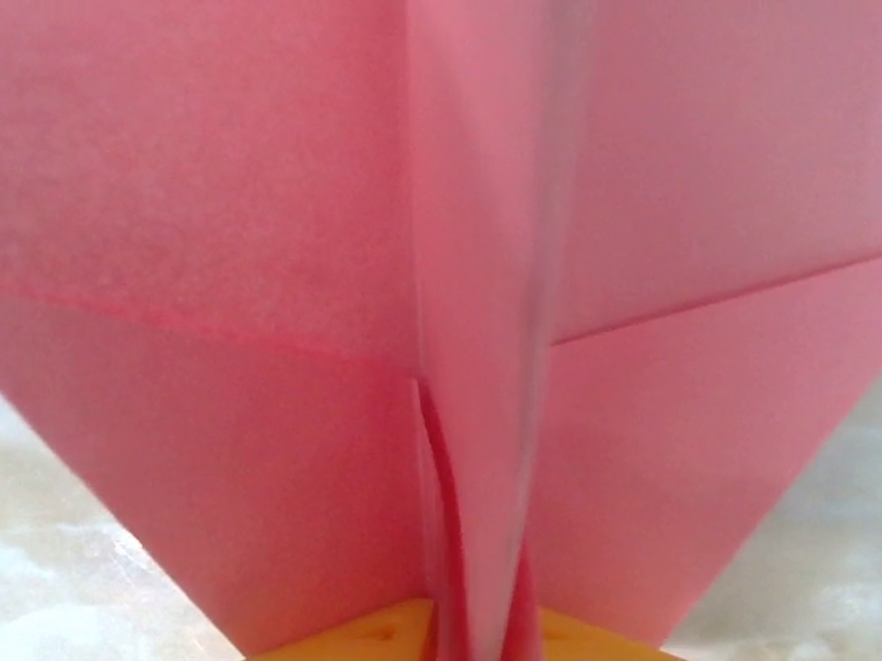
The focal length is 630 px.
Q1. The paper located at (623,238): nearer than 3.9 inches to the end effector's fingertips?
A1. yes

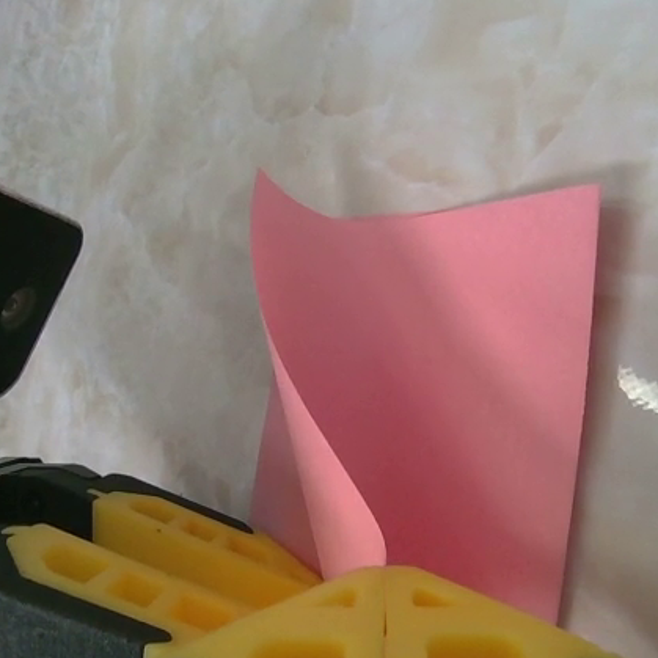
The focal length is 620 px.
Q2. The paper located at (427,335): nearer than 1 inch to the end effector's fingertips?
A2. no

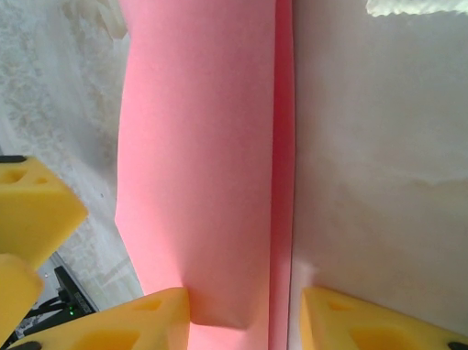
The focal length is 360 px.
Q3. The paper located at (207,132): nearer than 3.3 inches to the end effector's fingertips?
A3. yes

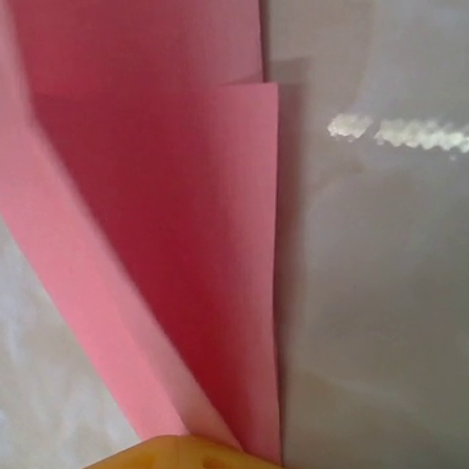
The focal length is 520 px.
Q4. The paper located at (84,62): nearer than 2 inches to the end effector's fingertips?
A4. no

